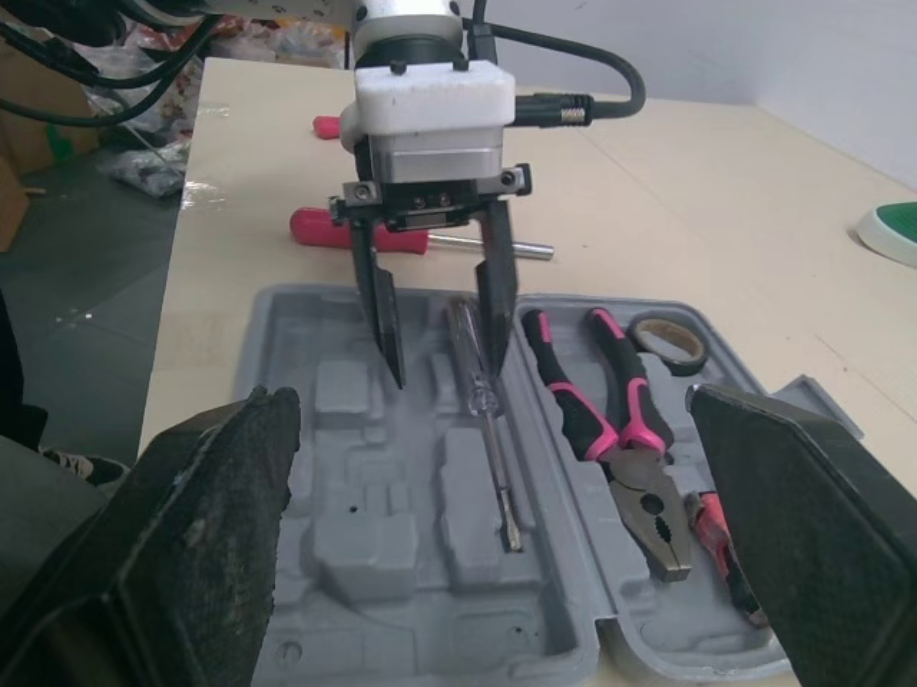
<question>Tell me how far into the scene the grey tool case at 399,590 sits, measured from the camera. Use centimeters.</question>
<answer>17.8 cm</answer>
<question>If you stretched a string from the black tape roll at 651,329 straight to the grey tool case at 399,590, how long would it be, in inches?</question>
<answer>8.0 in</answer>
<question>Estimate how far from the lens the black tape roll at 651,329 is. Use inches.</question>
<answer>12.3 in</answer>
